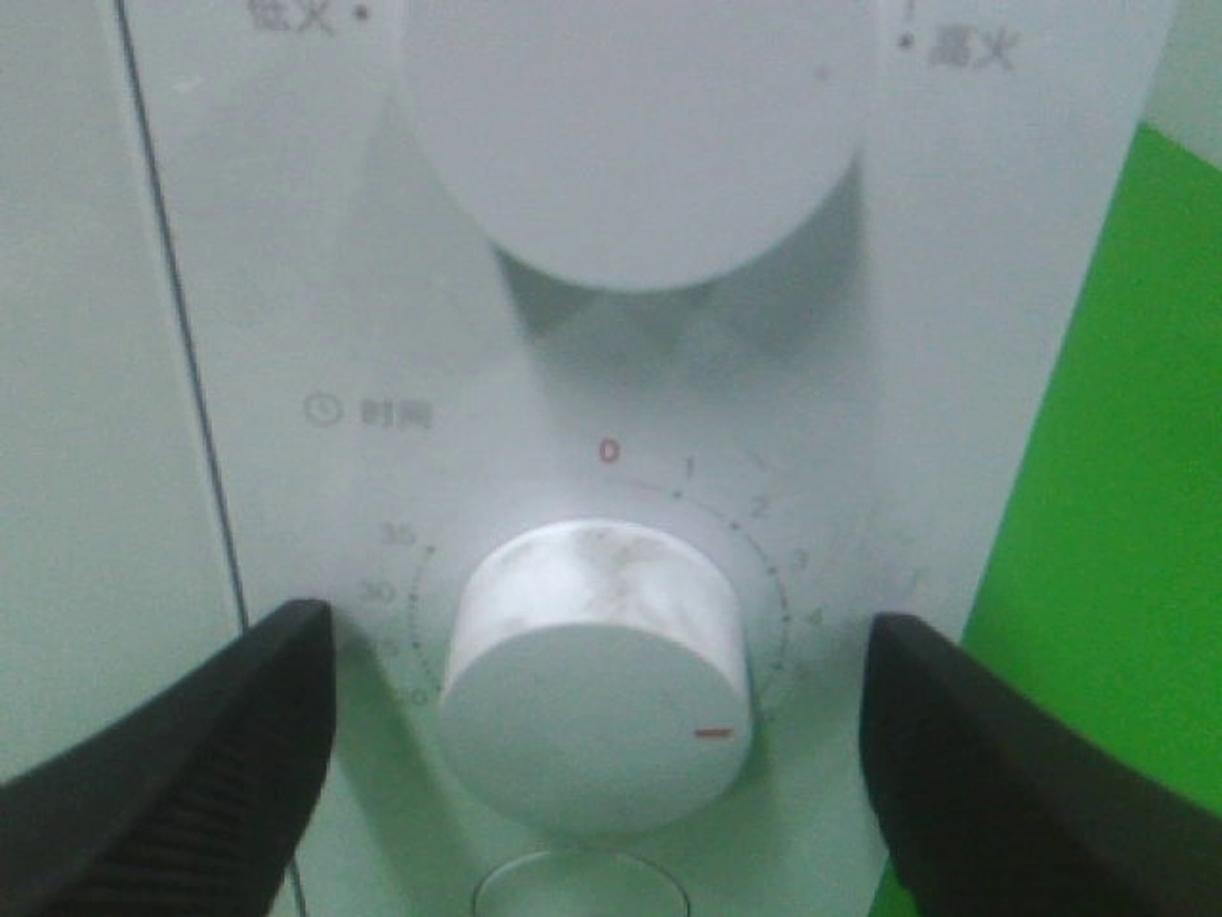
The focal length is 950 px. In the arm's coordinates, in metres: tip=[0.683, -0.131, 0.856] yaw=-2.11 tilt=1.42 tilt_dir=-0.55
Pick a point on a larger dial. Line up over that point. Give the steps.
Larger dial: pixel (631, 134)
Going straight down, the gripper lands at: (613, 670)
Gap right in the image ≈ -0.004 m
Gap up in the image ≈ -0.011 m, ignoring height (the point only appears above the landing spot because of the viewpoint)
Image right, in the arm's axes = (cos(yaw), sin(yaw)) = (cos(-2.11), sin(-2.11)) = (-0.513, -0.858)
Image up, in the arm's axes = (-sin(yaw), cos(yaw)) = (0.858, -0.513)
Move = gap right × image right + gap up × image up = -0.004 × (-0.513, -0.858) + (-0.011) × (0.858, -0.513) = (-0.007, 0.009) m
Goal = tip + move = (0.683, -0.131) + (-0.007, 0.009) = (0.676, -0.122) m
Distance to move = √((-0.007)² + 0.009²) = 0.011 m
Lined up already (within 0.02 m)? 0.011 < 0.02, so yes
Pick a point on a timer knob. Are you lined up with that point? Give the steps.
Timer knob: pixel (596, 669)
Going straight down, the gripper lands at: (613, 670)
Gap right in the image ≈ -0.002 m
Gap up in the image ≈ -0.010 m
Image right, in the arm's axes = (cos(yaw), sin(yaw)) = (cos(-2.11), sin(-2.11)) = (-0.513, -0.858)
Image up, in the arm's axes = (-sin(yaw), cos(yaw)) = (0.858, -0.513)
Move = gap right × image right + gap up × image up = -0.002 × (-0.513, -0.858) + (-0.010) × (0.858, -0.513) = (-0.008, 0.007) m
Goal = tip + move = (0.683, -0.131) + (-0.008, 0.007) = (0.675, -0.124) m
Distance to move = √((-0.008)² + 0.007²) = 0.011 m
Lined up (within 0.02 m)? 0.011 < 0.02, so yes
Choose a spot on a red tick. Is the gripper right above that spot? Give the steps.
Red tick: pixel (716, 732)
Going straight down, the gripper lands at: (613, 670)
Gap right in the image ≈ 0.012 m
Gap up in the image ≈ -0.010 m
Image right, in the arm's axes = (cos(yaw), sin(yaw)) = (cos(-2.11), sin(-2.11)) = (-0.513, -0.858)
Image up, in the arm's axes = (-sin(yaw), cos(yaw)) = (0.858, -0.513)
Move = gap right × image right + gap up × image up = 0.012 × (-0.513, -0.858) + (-0.010) × (0.858, -0.513) = (-0.015, -0.005) m
Goal = tip + move = (0.683, -0.131) + (-0.015, -0.005) = (0.668, -0.136) m
Distance to move = √((-0.015)² + (-0.005)²) = 0.016 m
Lined up (within 0.02 m)? 0.016 < 0.02, so yes
